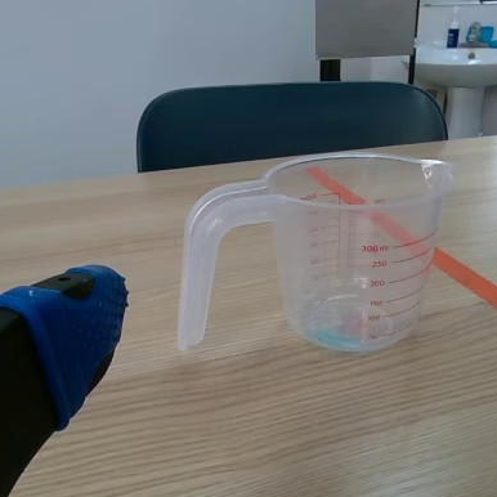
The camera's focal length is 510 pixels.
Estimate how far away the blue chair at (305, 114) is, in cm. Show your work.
Actual span: about 43.3 cm
Edges: (137, 133), (435, 101)
Span in the image = sqrt((435 - 137)^2 + (133 - 101)^2) = 300 px
Depth = focal length * actual span / span in the image = 510 * 43.3 / 300 = 73.6 cm
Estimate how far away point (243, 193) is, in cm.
24.8
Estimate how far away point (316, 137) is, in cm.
74.1
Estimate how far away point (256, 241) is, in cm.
41.1
